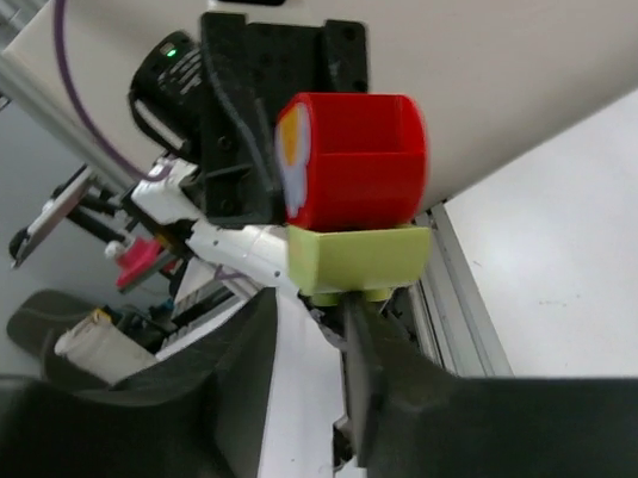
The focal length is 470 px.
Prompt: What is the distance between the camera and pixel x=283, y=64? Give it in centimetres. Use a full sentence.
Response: Pixel x=283, y=64 sits 23.5 cm from the camera.

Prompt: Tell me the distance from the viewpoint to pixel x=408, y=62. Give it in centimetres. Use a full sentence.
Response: Measured from the camera, pixel x=408, y=62 is 65.5 cm away.

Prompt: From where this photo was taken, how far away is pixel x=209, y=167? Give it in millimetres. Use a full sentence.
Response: The distance between the lens and pixel x=209, y=167 is 220 mm.

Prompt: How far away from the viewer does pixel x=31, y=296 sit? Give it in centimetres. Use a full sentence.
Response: Along the camera's viewing axis, pixel x=31, y=296 is 258.0 cm out.

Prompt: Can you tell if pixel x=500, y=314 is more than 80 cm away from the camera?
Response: no

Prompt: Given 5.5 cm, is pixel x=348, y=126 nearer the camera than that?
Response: no

